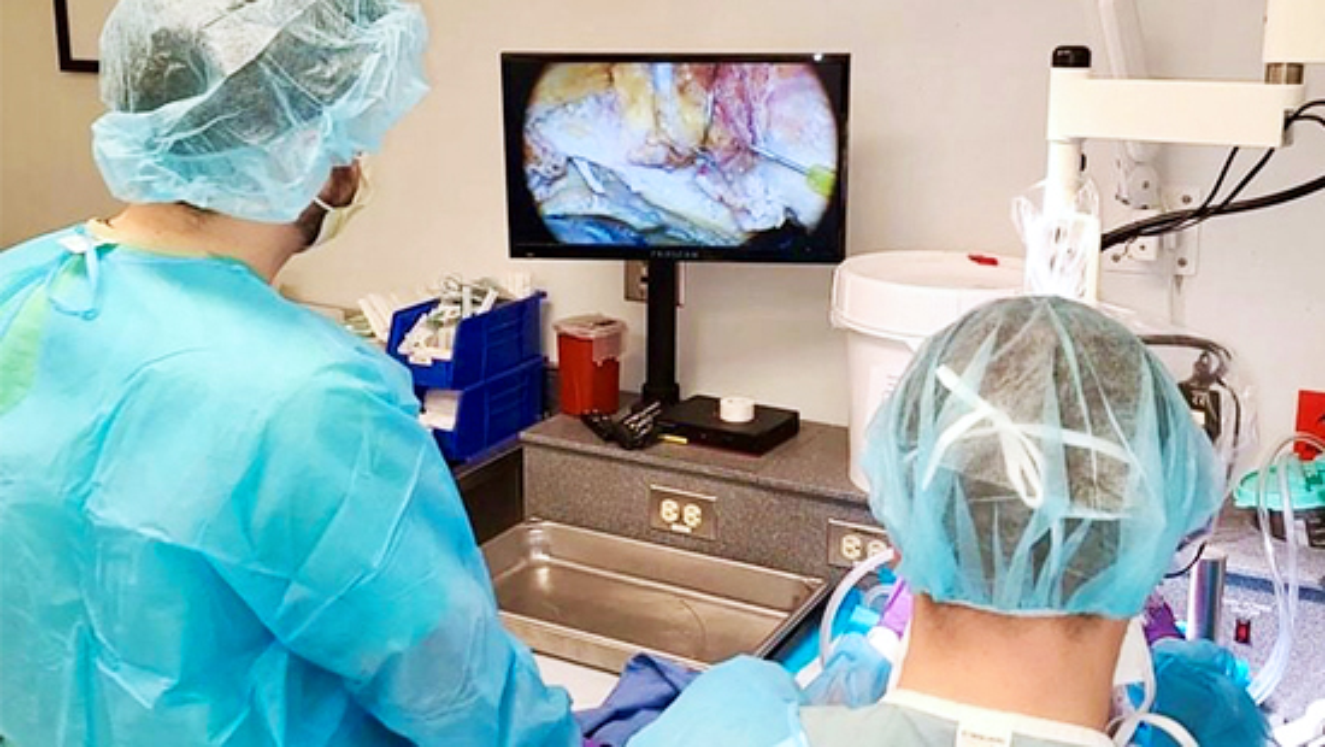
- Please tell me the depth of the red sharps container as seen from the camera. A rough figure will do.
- 10 feet
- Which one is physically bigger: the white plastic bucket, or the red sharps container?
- The white plastic bucket
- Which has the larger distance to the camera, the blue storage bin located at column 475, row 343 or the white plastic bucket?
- The blue storage bin
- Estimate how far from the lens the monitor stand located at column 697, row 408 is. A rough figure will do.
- 10 feet
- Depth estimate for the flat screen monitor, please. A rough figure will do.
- 9 feet
